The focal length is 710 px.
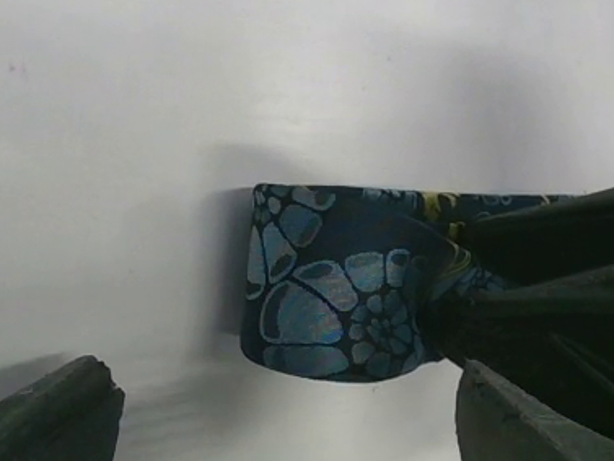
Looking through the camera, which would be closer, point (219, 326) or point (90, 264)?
point (90, 264)

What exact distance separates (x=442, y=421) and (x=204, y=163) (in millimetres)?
141

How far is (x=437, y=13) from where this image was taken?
251 mm

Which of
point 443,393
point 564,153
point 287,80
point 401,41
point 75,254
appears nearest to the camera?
point 75,254

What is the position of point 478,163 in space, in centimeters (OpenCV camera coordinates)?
(6.5, -2.5, 27.2)

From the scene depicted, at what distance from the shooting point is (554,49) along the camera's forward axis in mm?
312

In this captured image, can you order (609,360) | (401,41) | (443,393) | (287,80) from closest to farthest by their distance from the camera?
(609,360) < (287,80) < (401,41) < (443,393)

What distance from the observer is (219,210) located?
185 mm

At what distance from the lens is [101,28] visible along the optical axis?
0.528 feet

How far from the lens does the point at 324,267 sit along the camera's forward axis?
0.17 metres

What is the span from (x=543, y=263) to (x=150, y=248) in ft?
0.43

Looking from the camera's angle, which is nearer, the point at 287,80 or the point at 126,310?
the point at 126,310

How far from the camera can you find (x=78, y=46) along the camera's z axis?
157 millimetres

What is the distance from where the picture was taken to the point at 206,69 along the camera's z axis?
0.595 feet

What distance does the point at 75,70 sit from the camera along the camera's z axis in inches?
6.16

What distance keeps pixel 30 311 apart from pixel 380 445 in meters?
0.13

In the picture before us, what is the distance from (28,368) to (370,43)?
0.463 feet

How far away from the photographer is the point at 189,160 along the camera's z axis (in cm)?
17.8

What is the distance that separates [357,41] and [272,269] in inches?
3.37

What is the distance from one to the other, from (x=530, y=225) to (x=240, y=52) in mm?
110

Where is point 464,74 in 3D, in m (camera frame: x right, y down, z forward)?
(0.058, -0.057, 0.265)

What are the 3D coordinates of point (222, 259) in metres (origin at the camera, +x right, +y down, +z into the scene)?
(-0.022, 0.008, 0.186)

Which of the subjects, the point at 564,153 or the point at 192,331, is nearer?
the point at 192,331
